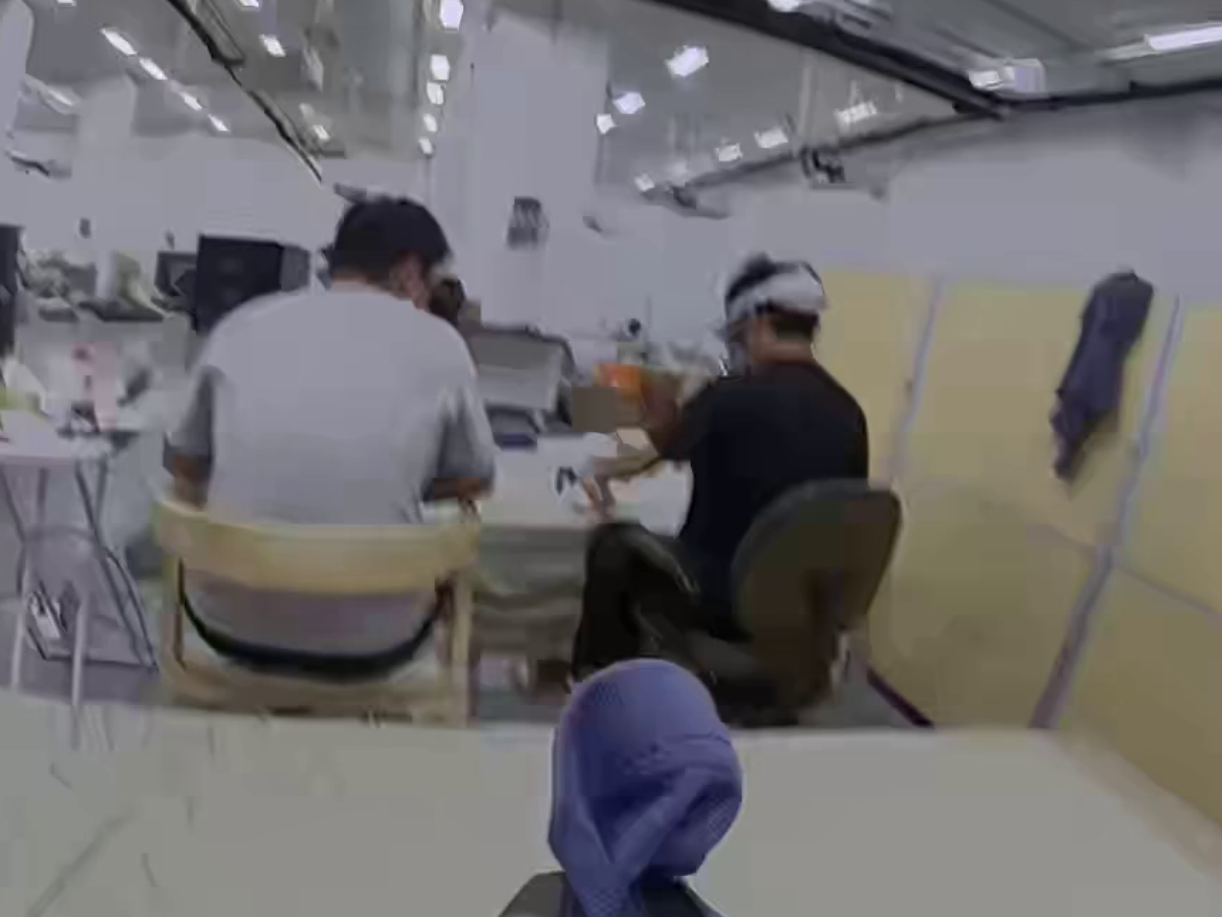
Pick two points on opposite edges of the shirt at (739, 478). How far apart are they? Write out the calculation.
Physical size ≈ 51.4 cm
Opposite edges: (677, 546), (833, 378)
Size in pixels = √((833 - 677)² + (546 - 378)²) = 229 px
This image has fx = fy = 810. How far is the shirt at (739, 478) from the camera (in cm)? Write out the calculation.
Distance = focal length × physical size / size in pixels = 810 × 51.4 / 229 = 181.8 cm
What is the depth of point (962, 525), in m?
2.261
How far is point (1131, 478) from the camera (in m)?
1.682
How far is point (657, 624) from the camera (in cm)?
190.3
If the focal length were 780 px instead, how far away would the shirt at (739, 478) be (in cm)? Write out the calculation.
Distance = focal length × physical size / size in pixels = 780 × 51.4 / 229 = 175.1 cm
